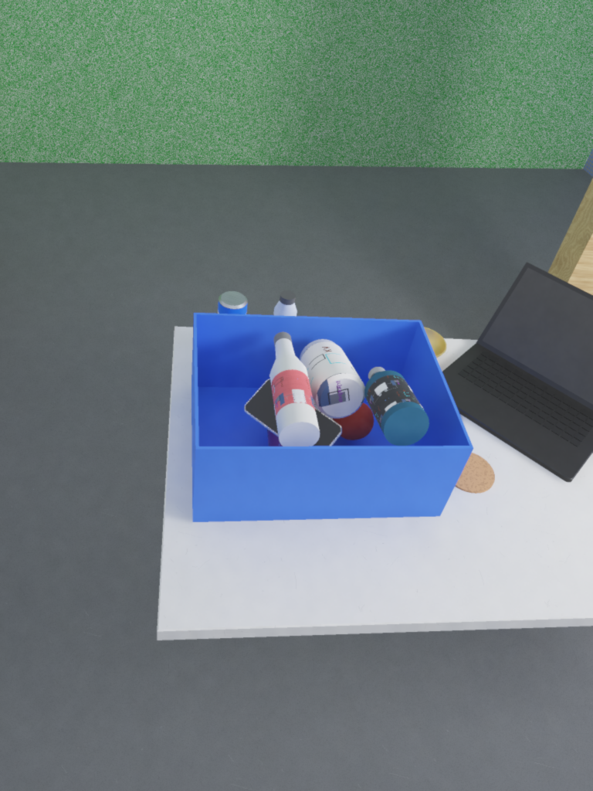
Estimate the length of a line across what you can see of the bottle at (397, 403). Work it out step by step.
Real size ≈ 6.5 cm
Edges: (375, 415), (414, 395)
Apparent size = √((414 - 375)² + (415 - 395)²) = 44 px
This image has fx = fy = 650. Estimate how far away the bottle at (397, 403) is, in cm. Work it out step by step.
Depth = focal length × real size / apparent size = 650 × 6.5 / 44 = 96.0 cm
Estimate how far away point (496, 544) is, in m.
1.03
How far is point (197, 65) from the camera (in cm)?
312.1
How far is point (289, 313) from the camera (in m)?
1.25
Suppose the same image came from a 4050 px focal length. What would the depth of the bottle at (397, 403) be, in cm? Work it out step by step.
Depth = focal length × real size / apparent size = 4050 × 6.5 / 44 = 598.3 cm
